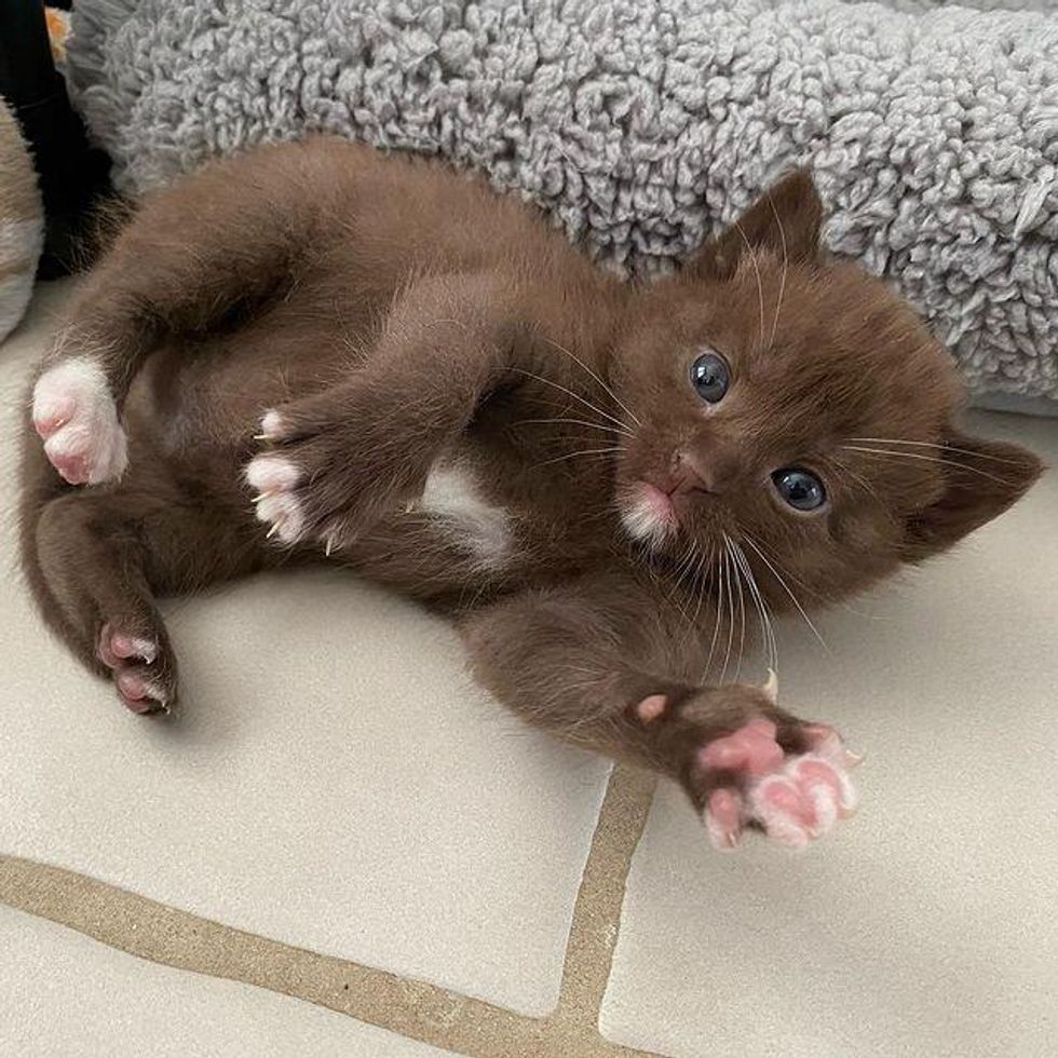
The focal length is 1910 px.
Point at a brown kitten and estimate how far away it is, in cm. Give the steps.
Location: (499, 448)
Endpoints: (45, 365), (1013, 501)
Size in pixels = √((1013 - 45)² + (501 - 365)²) = 978 px
Actual size ≈ 17.5 cm
Distance = focal length × actual size / size in pixels = 1910 × 17.5 / 978 = 34.2 cm
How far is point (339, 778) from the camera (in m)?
0.315
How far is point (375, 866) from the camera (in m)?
0.305
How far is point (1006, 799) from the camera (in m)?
0.320
